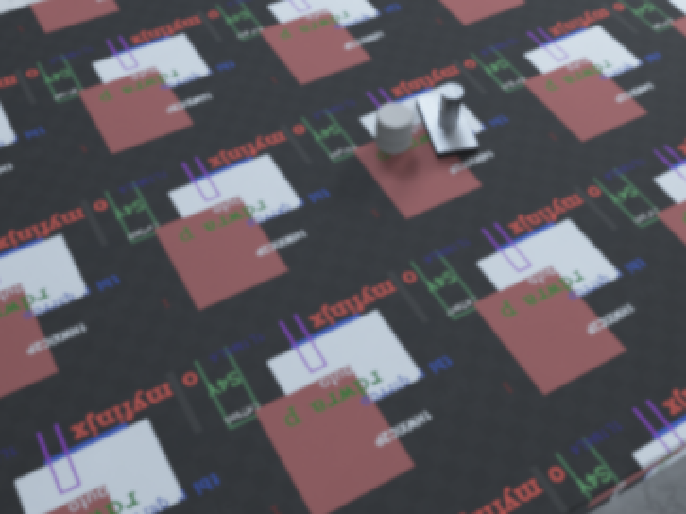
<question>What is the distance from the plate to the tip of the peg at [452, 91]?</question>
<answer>Roughly 3.5 cm.</answer>
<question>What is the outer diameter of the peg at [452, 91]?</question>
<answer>Roughly 1.7 cm.</answer>
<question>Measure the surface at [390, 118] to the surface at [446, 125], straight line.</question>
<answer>Roughly 5.0 cm.</answer>
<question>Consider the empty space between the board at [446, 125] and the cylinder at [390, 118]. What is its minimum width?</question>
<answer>Roughly 1.4 cm.</answer>
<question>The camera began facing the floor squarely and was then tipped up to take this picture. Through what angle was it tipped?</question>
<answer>Roughly 37°.</answer>
